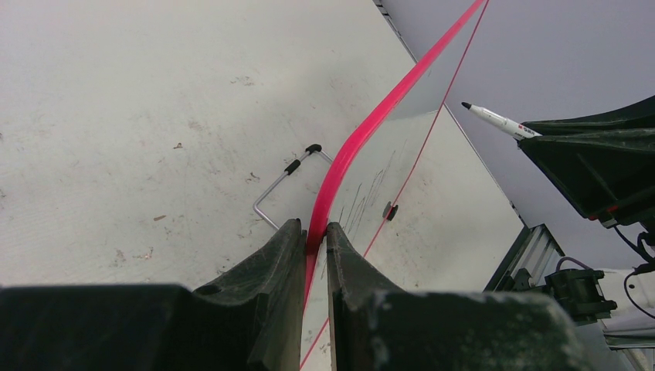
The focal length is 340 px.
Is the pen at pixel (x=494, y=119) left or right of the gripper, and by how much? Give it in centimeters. right: 13 cm
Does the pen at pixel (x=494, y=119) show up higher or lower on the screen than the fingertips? higher
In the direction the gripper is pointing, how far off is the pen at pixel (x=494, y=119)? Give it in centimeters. about 12 cm
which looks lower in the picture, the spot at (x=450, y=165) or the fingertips the fingertips
